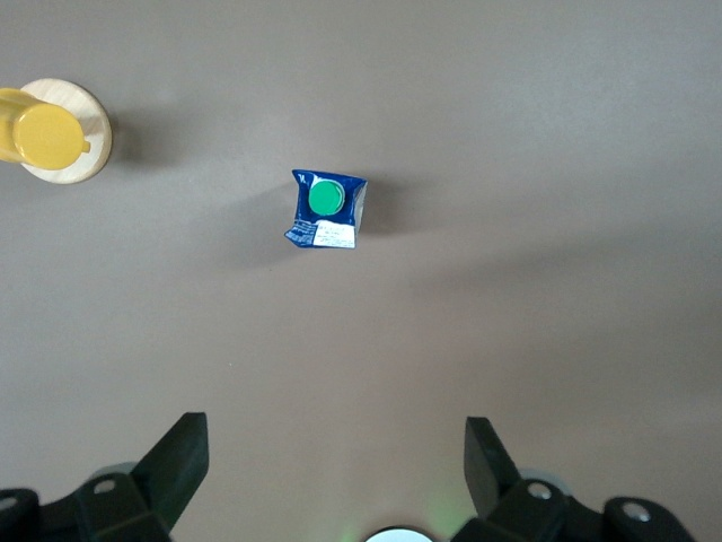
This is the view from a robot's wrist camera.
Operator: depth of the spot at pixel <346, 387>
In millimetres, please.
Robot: 650 millimetres
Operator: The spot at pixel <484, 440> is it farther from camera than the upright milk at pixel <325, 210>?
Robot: no
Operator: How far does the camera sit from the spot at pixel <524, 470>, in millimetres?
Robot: 683 millimetres
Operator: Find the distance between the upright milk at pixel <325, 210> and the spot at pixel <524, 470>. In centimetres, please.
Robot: 54.5 centimetres
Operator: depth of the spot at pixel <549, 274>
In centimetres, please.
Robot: 62.2 centimetres
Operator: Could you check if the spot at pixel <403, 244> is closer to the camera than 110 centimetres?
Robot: yes
